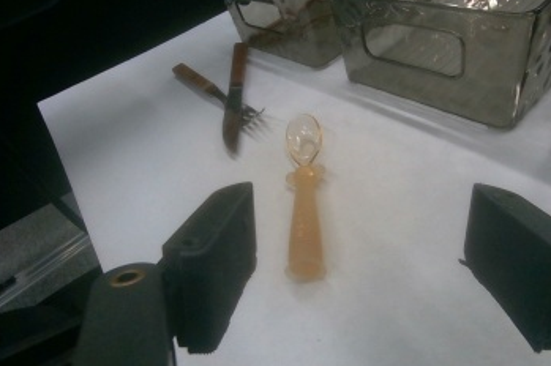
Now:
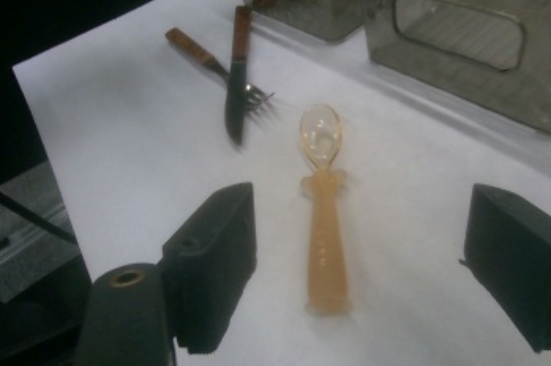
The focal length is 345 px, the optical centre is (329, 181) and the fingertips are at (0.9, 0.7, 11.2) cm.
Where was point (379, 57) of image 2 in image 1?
[357, 77]
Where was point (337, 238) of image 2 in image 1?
[315, 219]
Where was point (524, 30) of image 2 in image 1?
[463, 42]
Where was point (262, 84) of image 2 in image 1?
[256, 104]
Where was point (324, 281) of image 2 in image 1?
[301, 248]
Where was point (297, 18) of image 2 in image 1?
[287, 50]
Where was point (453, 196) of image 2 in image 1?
[418, 182]
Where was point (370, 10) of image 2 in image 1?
[345, 37]
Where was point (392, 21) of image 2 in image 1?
[362, 44]
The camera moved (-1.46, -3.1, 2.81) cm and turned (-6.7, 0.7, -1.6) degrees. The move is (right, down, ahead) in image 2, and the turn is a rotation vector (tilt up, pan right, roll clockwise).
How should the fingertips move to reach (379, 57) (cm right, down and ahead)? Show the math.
In image 1: (357, 77)
Lens distortion: small
With the camera's turn undone = (357, 77) rotated by (6.7, -0.7, 1.6) degrees = (357, 32)
Disparity in y = 32 - 57 = -25 px
Pixels from centre = 32 - 181 = -149 px
Depth = (focal length * move down - pixels from centre * move ahead) / disparity = (345 * (-3.1) - (-149) * 2.81) / (-25) = (-1069.5 - (-418.69)) / (-25) = -650.81 / (-25) = 26.0 cm
Right of the camera = (x - centre x) * depth / focal length = (379 - 329) * 26.0 / 345 = 3.8 cm
Down from the camera = (y - centre y) * depth / focal length = (57 - 181) * 26.0 / 345 = -9.3 cm
From the fingertips = (right, down, depth) - fingertips = (3.8, -9.3, 26.0) - (0.9, 0.7, 11.2) = (2.9, -10.0, 14.8) cm
Would the fingertips close on that exact spot? no
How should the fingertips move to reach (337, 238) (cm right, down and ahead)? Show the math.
In image 1: (315, 219)
Lens distortion: small
With the camera's turn undone = (315, 219) rotated by (6.7, -0.7, 1.6) degrees = (310, 178)
Disparity in y = 178 - 238 = -60 px
Pixels from centre = 178 - 181 = -3 px
Depth = (focal length * move down - pixels from centre * move ahead) / disparity = (345 * (-3.1) - (-3) * 2.81) / (-60) = (-1069.5 - (-8.43)) / (-60) = -1061.07 / (-60) = 17.7 cm
Right of the camera = (x - centre x) * depth / focal length = (337 - 329) * 17.7 / 345 = 0.4 cm
Down from the camera = (y - centre y) * depth / focal length = (238 - 181) * 17.7 / 345 = 2.9 cm
From the fingertips = (right, down, depth) - fingertips = (0.4, 2.9, 17.7) - (0.9, 0.7, 11.2) = (-0.5, 2.2, 6.5) cm
Would the fingertips close on that exact spot? no
